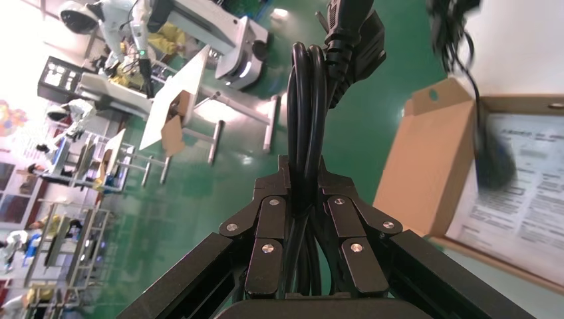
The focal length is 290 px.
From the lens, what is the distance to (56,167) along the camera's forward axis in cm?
404.9

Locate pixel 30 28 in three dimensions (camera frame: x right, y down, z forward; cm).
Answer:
(-396.7, -211.0, 451.3)

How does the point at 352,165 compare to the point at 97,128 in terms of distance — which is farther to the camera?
the point at 97,128

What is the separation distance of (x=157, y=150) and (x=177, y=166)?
2.440ft

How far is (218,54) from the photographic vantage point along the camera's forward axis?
8.066ft

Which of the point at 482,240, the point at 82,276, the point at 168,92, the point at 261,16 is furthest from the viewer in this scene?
the point at 82,276

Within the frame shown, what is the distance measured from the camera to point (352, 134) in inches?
58.74

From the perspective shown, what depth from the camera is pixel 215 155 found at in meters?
2.409

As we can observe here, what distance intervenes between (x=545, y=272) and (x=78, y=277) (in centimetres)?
514.7

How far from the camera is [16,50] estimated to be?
4.448m

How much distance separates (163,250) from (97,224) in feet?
7.830

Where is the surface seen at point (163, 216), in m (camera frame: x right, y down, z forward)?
(-1.136, 0.516, 2.758)

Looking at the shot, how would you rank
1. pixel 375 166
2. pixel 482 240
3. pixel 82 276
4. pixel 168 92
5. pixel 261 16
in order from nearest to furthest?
pixel 482 240, pixel 375 166, pixel 168 92, pixel 261 16, pixel 82 276

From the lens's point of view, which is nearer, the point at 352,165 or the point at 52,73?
the point at 352,165

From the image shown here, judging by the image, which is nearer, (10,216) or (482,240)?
(482,240)

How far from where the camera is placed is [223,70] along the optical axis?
2.216 metres

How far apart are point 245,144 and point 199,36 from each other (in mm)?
882

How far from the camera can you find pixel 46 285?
4.056 metres

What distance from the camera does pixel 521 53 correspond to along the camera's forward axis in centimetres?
45.7

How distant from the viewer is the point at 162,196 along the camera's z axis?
2963 mm

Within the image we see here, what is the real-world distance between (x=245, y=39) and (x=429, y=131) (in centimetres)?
192.1

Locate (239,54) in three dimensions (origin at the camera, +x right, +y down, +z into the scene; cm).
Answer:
(-31.6, -79.5, 211.9)

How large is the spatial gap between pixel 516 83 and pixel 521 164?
0.128 meters
